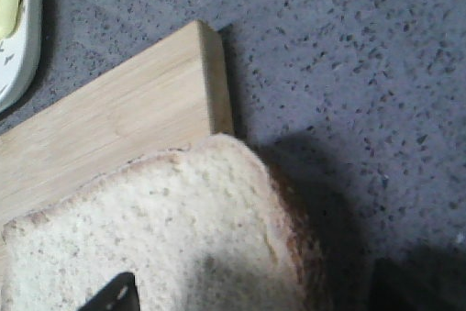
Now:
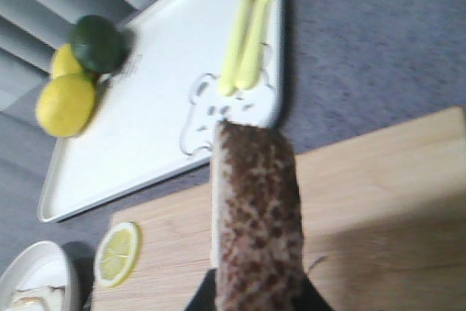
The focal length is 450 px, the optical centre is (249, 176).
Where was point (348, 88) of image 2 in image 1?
[107, 19]
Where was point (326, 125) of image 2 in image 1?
[86, 68]
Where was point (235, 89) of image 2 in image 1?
out of view
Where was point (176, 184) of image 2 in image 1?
out of view
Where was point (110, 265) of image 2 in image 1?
out of view
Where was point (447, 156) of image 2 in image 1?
[183, 84]
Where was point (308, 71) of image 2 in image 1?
[70, 4]
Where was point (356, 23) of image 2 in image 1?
out of view
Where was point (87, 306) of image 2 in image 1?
out of view
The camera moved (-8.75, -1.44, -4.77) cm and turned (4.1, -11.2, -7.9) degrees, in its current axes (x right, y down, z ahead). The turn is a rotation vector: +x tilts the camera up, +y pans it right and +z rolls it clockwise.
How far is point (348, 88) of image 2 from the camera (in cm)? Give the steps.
Match in image 1: (107, 19)
Lens distortion: small
Without the rotation = (107, 19) rotated by (-4.1, 11.2, 7.9) degrees = (220, 48)
Disparity in x = 220 − 348 = -128 px
Pixels from centre = 220 − 249 = -29 px
Depth = (focal length × move right − pixels from centre × move ahead) ÷ disparity = (450 × (-8.75) − (-29) × (-4.77)) ÷ (-128) = (-3937.5 − 138.33) ÷ (-128) = -4075.83 ÷ (-128) = 31.8 cm
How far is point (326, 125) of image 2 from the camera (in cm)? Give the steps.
Match in image 1: (86, 68)
Lens distortion: small
Without the rotation = (86, 68) rotated by (-4.1, 11.2, 7.9) degrees = (194, 92)
Disparity in x = 194 − 326 = -132 px
Pixels from centre = 194 − 249 = -55 px
Depth = (focal length × move right − pixels from centre × move ahead) ÷ disparity = (450 × (-8.75) − (-55) × (-4.77)) ÷ (-132) = (-3937.5 − 262.35) ÷ (-132) = -4199.85 ÷ (-132) = 31.8 cm
